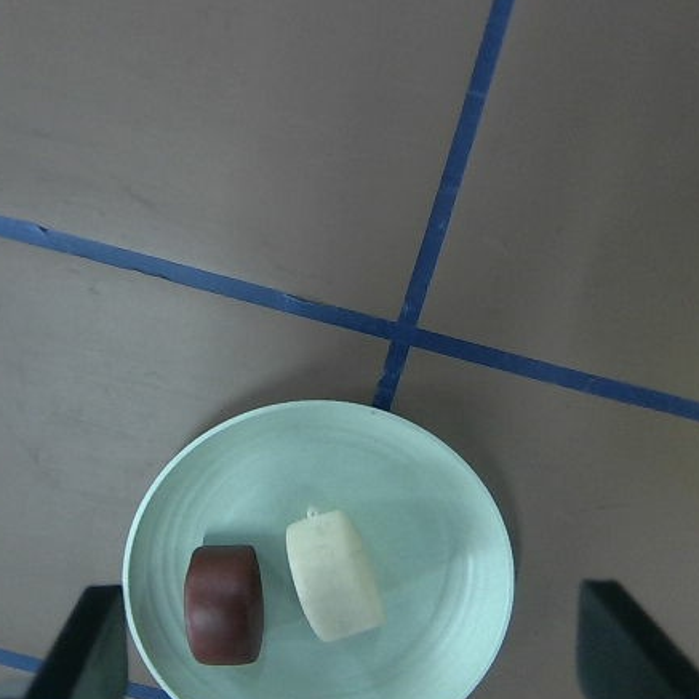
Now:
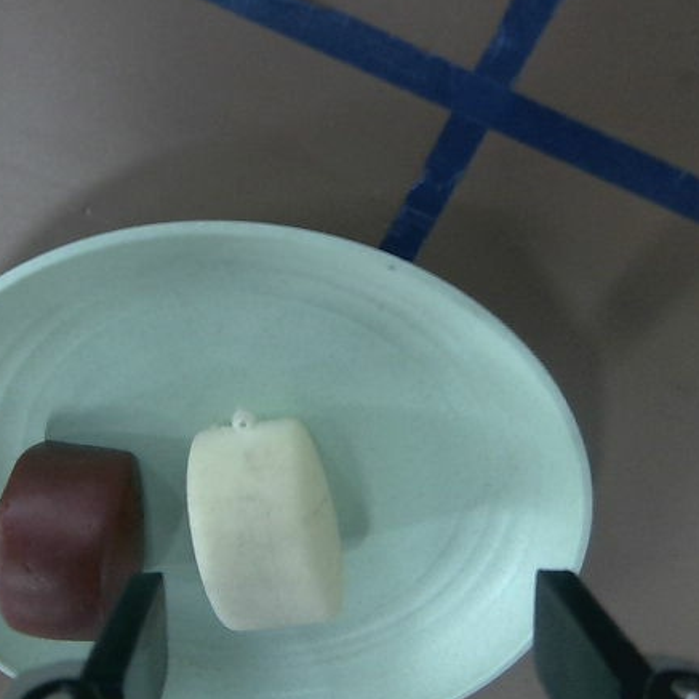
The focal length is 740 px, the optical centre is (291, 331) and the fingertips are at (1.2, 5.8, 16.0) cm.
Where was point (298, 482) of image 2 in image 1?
[345, 536]
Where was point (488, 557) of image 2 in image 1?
[468, 591]
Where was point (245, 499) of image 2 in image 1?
[318, 548]
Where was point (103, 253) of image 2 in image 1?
[237, 425]
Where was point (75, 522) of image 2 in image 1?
[228, 583]
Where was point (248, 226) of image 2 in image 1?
[303, 403]
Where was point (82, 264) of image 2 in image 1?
[226, 433]
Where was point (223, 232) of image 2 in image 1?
[291, 408]
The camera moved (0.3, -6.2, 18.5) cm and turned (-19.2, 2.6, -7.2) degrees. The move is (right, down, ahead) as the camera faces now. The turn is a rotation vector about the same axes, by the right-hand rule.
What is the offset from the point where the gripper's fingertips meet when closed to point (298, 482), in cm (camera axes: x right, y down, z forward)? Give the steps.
In image 1: (345, 536)
Lens distortion: small
Without the rotation = (345, 536) rotated by (19.2, -2.6, 7.2) degrees = (300, 286)
Parallax in y = 286 - 482 = -196 px
Pixels from centre = 286 - 331 = -45 px
Depth = (focal length * move down - pixels from centre * move ahead) / parallax = (740 * (-6.2) - (-45) * 18.5) / (-196) = (-4588 - (-832.5)) / (-196) = -3755.5 / (-196) = 19.2 cm
Right of the camera = (x - centre x) * depth / focal length = (298 - 291) * 19.2 / 740 = 0.2 cm
Down from the camera = (y - centre y) * depth / focal length = (482 - 331) * 19.2 / 740 = 3.9 cm
From the fingertips = (right, down, depth) - fingertips = (0.2, 3.9, 19.2) - (1.2, 5.8, 16.0) = (-1.0, -1.9, 3.2) cm
Would closing now pinch that exact spot? no
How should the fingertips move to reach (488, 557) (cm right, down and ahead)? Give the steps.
In image 1: (468, 591)
Lens distortion: small
Without the rotation = (468, 591) rotated by (19.2, -2.6, 7.2) degrees = (407, 349)
Parallax in y = 349 - 557 = -208 px
Pixels from centre = 349 - 331 = 18 px
Depth = (focal length * move down - pixels from centre * move ahead) / parallax = (740 * (-6.2) - 18 * 18.5) / (-208) = (-4588 - 333) / (-208) = -4921 / (-208) = 23.7 cm
Right of the camera = (x - centre x) * depth / focal length = (488 - 291) * 23.7 / 740 = 6.3 cm
Down from the camera = (y - centre y) * depth / focal length = (557 - 331) * 23.7 / 740 = 7.2 cm
From the fingertips = (right, down, depth) - fingertips = (6.3, 7.2, 23.7) - (1.2, 5.8, 16.0) = (5.1, 1.4, 7.7) cm
Would closing now pinch that exact spot? no
